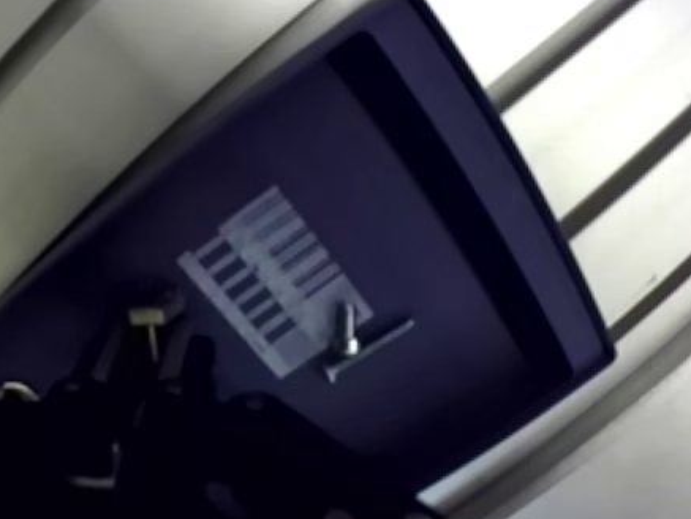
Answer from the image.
the white striped label at (x=271, y=276) distance from lens (centimetres) = 17.4
point (x=271, y=18) z-depth (centimetres) = 15.5
range to point (x=468, y=453) (centimetres) = 18.4
point (x=628, y=119) z-depth (centimetres) = 18.2
Euclidean the white striped label at (x=271, y=276)–point (x=468, y=453) (centimetres) = 8.4
Euclidean point (x=285, y=340)–point (x=628, y=119) (centimetres) = 13.3
point (x=290, y=322) distance from lens (centimetres) = 18.0
